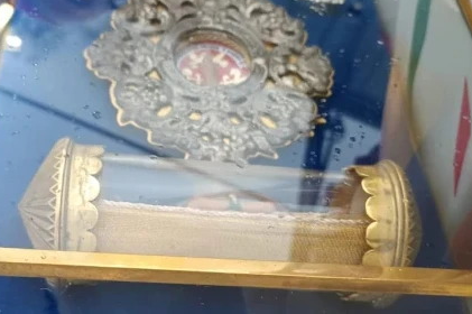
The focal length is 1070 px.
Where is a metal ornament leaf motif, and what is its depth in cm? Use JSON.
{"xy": [232, 80], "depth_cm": 80.8}
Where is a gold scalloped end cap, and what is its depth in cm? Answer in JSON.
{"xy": [388, 222], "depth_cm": 65.9}
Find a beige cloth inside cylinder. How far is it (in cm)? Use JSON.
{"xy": [229, 233], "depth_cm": 63.9}
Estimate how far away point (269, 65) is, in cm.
82.2
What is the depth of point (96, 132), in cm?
73.8
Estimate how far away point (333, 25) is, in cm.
89.4
